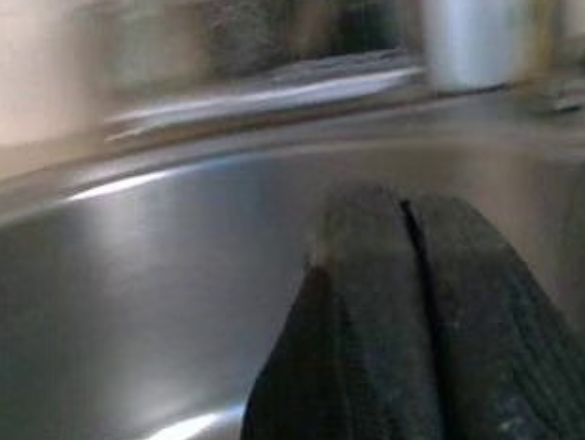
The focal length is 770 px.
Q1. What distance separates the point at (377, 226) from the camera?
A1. around 3.2in

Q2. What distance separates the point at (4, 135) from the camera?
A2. around 20.4in

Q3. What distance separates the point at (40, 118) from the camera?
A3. around 20.3in

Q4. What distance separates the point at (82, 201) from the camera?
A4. around 16.5in

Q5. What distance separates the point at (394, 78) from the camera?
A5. around 18.7in

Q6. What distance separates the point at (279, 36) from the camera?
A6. around 18.2in

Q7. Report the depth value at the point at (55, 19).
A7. around 19.5in

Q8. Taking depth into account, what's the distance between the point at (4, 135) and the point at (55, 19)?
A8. around 3.3in

